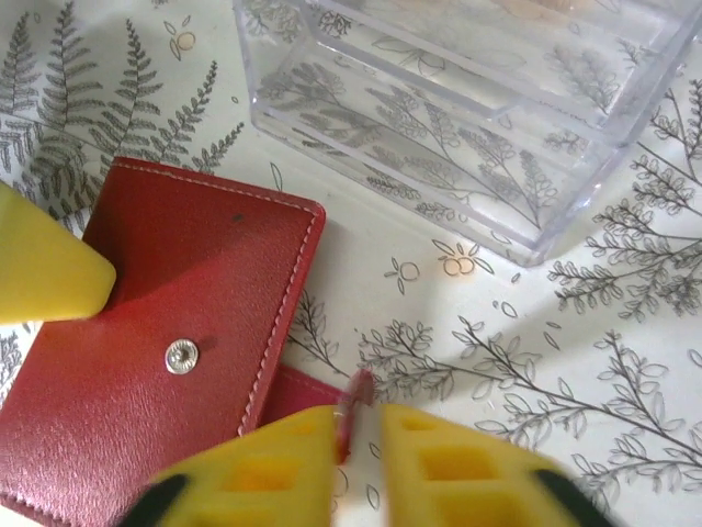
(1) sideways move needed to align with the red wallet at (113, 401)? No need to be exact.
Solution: Left by 7 centimeters
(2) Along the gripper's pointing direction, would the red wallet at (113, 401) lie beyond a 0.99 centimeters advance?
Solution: Yes
